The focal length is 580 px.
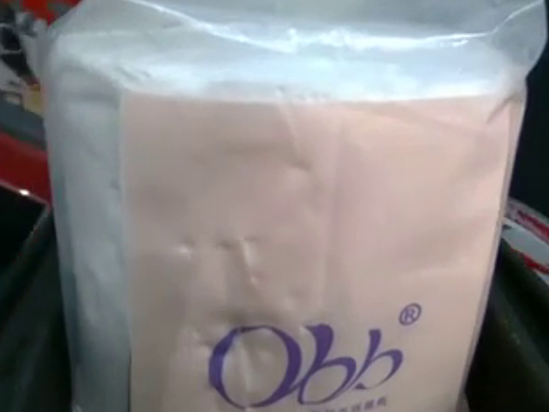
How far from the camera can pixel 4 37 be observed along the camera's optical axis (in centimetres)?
36.9

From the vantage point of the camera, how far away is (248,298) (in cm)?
7.8

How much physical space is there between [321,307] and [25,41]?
0.359 metres

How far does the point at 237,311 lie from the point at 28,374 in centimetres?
3.0

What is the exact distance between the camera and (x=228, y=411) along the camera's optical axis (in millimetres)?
84

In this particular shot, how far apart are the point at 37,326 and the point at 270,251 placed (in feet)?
0.124

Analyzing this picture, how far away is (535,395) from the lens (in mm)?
83

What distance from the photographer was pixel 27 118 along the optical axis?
0.419m

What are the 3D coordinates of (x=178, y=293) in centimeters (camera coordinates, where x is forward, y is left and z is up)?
(7.6, 1.3, -1.2)

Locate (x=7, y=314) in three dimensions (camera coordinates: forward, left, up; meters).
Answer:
(0.084, 0.042, -0.017)

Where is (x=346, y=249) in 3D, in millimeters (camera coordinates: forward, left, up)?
(79, -10, -6)

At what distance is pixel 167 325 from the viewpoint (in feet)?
0.255

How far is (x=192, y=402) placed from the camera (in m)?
0.083

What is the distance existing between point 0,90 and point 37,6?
8.8 centimetres

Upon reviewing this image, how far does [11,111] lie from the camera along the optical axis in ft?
1.365

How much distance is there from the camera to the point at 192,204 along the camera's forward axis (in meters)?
0.073
